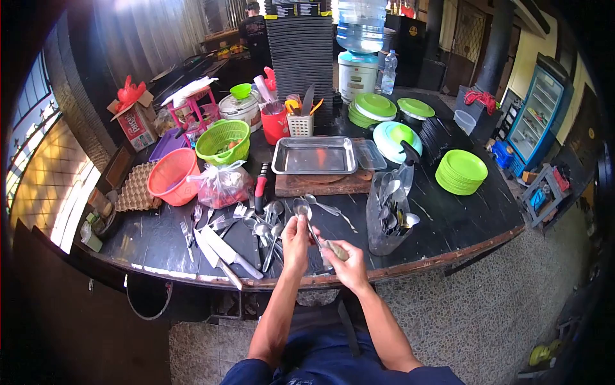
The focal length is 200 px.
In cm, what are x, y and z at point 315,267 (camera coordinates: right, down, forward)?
(1.9, 22.7, 55.4)

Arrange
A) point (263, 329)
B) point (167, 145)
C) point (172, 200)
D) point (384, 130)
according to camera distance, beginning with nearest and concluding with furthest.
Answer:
point (263, 329) → point (172, 200) → point (384, 130) → point (167, 145)

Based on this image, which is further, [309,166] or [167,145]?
[167,145]

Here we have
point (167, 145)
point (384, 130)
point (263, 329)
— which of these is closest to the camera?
point (263, 329)

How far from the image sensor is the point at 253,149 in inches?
38.99

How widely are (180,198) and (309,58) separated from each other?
2.538ft

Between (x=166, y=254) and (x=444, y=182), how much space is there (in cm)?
112.7

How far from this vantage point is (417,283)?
121.2cm

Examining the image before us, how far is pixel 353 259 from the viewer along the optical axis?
406 millimetres

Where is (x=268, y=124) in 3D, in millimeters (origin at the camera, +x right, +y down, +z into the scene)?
(-181, -293, 813)

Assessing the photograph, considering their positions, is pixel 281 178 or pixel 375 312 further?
pixel 281 178

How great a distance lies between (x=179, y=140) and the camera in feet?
3.329

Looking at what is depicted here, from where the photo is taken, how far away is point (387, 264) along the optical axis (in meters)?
0.550

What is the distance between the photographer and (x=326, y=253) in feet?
1.399

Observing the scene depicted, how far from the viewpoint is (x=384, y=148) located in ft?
2.594

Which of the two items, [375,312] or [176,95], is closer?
[375,312]

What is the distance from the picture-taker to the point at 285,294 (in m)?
0.377

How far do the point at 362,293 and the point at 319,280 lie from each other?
18.3cm

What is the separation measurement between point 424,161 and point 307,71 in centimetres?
65.2

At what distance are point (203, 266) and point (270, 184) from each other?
0.384 meters

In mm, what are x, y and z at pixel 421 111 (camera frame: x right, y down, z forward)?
(623, -442, 896)

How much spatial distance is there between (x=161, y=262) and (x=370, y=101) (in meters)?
1.192

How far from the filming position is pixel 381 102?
0.909 metres
